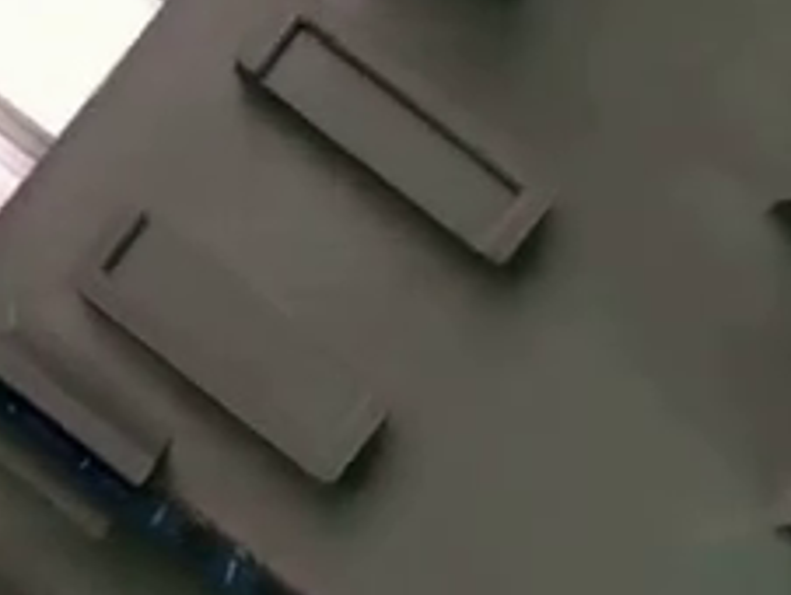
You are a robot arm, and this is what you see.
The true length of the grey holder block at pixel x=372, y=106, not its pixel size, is 5.6 cm.
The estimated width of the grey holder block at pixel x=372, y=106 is 1.7 cm.
